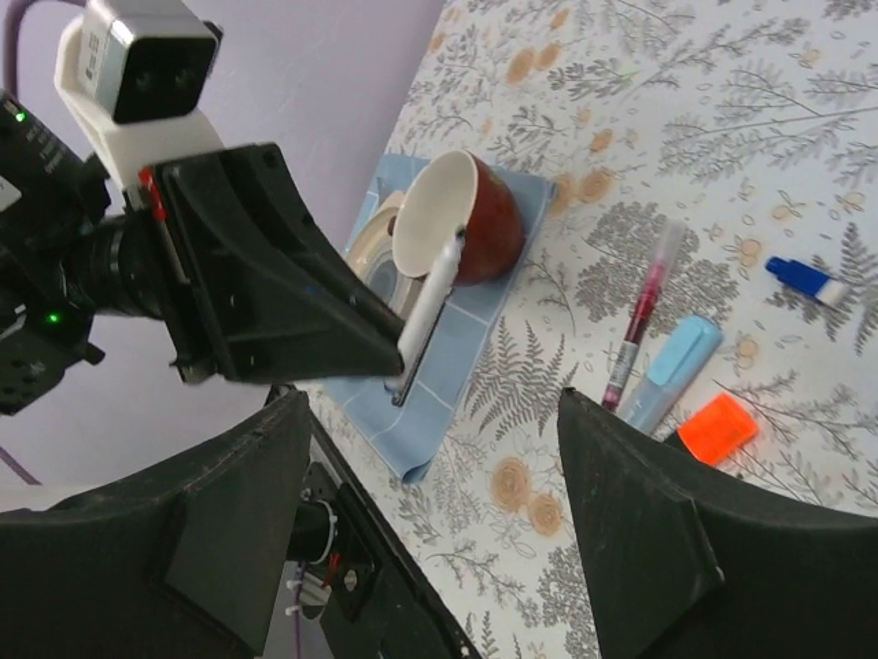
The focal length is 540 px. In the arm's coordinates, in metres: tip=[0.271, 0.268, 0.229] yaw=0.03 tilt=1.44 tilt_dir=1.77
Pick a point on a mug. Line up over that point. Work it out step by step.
Mug: at (456, 192)
Where the gripper would land: (771, 499)
Offset right in the picture ≈ -0.155 m
Offset up in the picture ≈ 0.272 m
Picture right, in the arm's axes = (cos(yaw), sin(yaw)) = (cos(0.03), sin(0.03)) = (1.000, 0.030)
Picture up, in the arm's axes = (-sin(yaw), cos(yaw)) = (-0.030, 1.000)
Move = offset right · picture right + offset up · picture up = -0.155 · (1.000, 0.030) + 0.272 · (-0.030, 1.000) = (-0.163, 0.267) m
Target = tip + move = (0.271, 0.268) + (-0.163, 0.267) = (0.108, 0.535) m
Length of the move = √((-0.163)² + 0.267²) = 0.313 m
Lined up before the move (within 0.02 m)? 0.313 ≥ 0.02, so no
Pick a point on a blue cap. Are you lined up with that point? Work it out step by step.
Blue cap: at (696, 337)
Where the gripper would land: (771, 499)
Offset right in the picture ≈ -0.008 m
Offset up in the picture ≈ 0.088 m
Picture right, in the arm's axes = (cos(yaw), sin(yaw)) = (cos(0.03), sin(0.03)) = (1.000, 0.030)
Picture up, in the arm's axes = (-sin(yaw), cos(yaw)) = (-0.030, 1.000)
Move = offset right · picture right + offset up · picture up = -0.008 · (1.000, 0.030) + 0.088 · (-0.030, 1.000) = (-0.011, 0.088) m
Target = tip + move = (0.271, 0.268) + (-0.011, 0.088) = (0.260, 0.356) m
Length of the move = √((-0.011)² + 0.088²) = 0.089 m
Lined up (within 0.02 m)? 0.089 ≥ 0.02, so no
